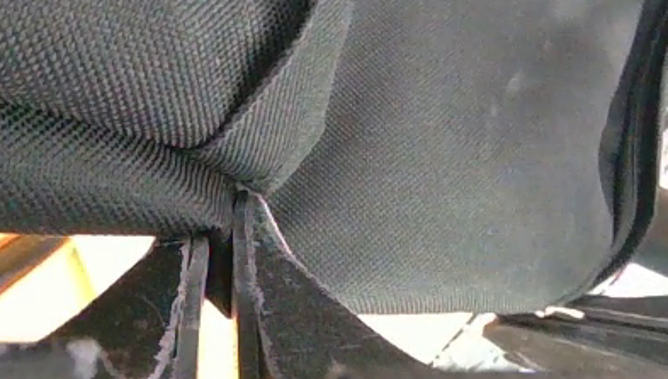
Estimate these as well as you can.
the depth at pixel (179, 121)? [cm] It's roughly 11.7 cm from the lens.
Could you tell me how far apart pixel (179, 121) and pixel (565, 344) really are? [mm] My estimate is 169 mm.
